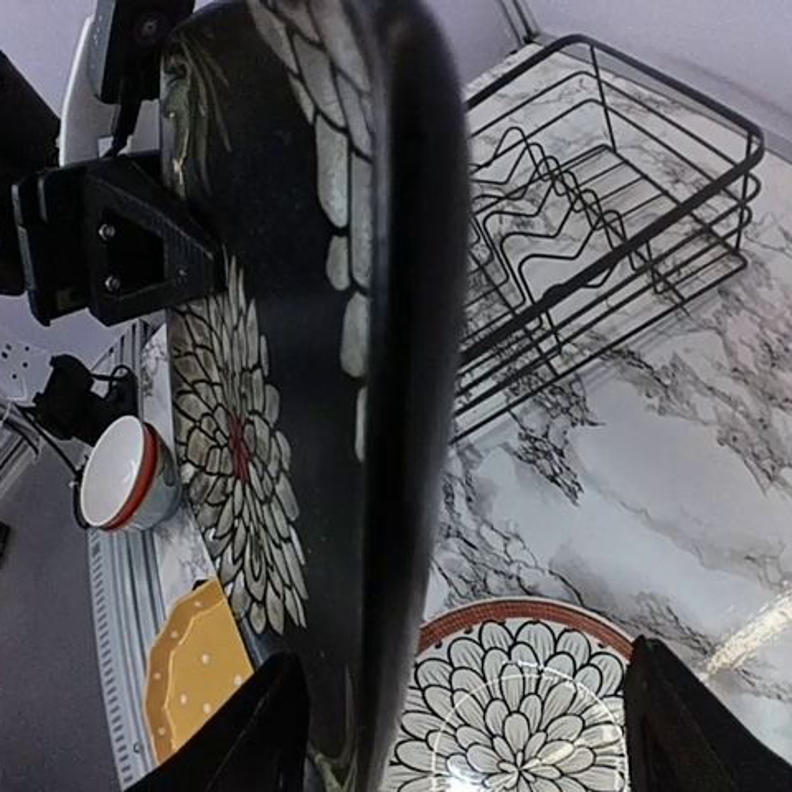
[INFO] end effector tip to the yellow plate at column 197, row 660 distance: 40.0 cm
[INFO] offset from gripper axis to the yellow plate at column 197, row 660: 20.9 cm to the left; 28.1 cm down
